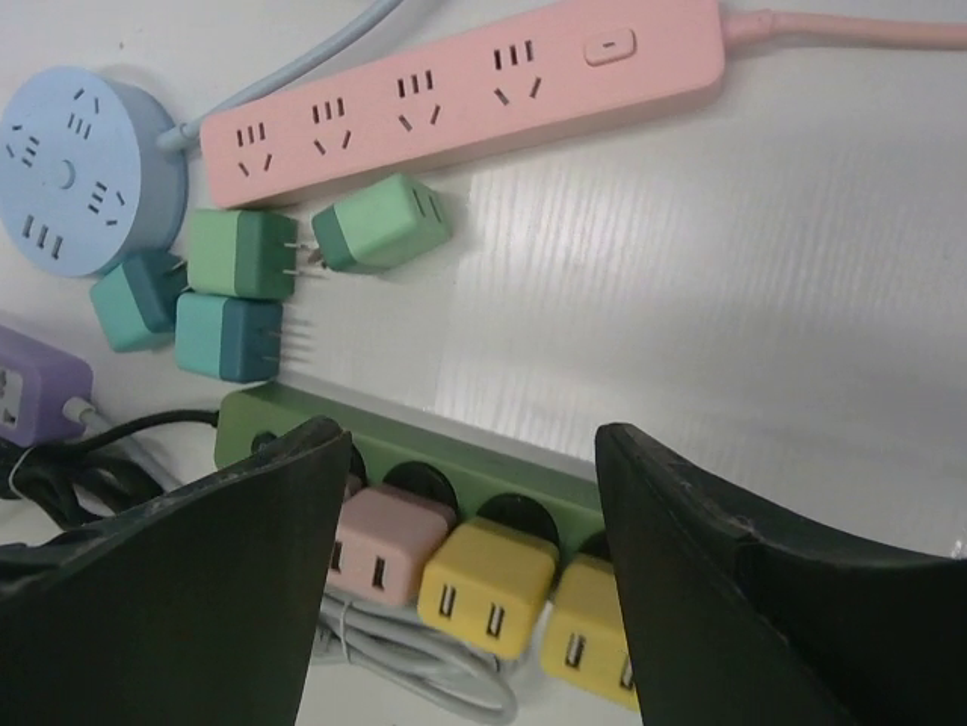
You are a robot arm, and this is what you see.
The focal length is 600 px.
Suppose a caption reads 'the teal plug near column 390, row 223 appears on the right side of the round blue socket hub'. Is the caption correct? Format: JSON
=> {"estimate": "yes"}
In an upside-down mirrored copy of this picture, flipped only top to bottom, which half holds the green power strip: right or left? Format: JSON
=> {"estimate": "left"}
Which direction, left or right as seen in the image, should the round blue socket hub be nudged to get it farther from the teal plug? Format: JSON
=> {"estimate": "left"}
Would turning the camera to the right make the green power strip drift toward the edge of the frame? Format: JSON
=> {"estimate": "yes"}
